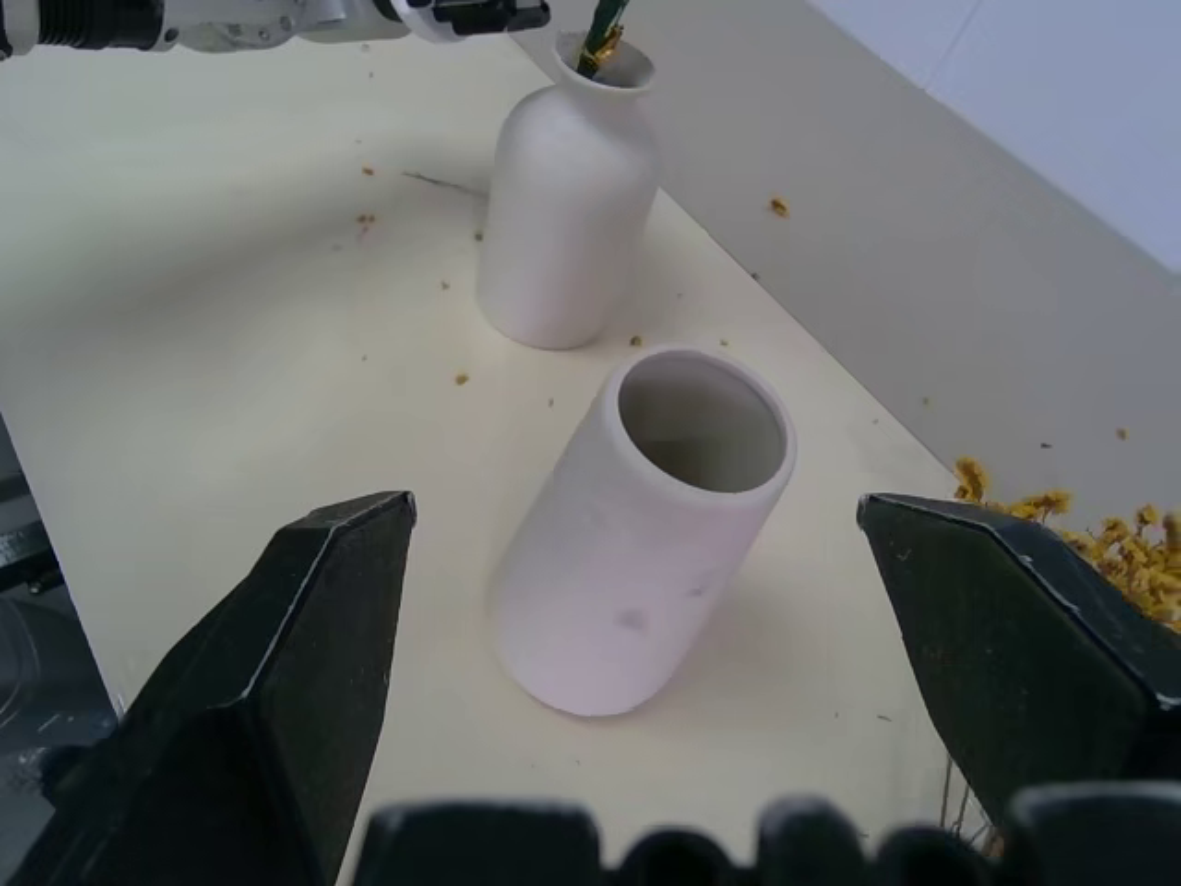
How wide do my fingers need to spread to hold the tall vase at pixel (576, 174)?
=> 2.9 inches
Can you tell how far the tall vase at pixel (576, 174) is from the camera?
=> 12.2 inches
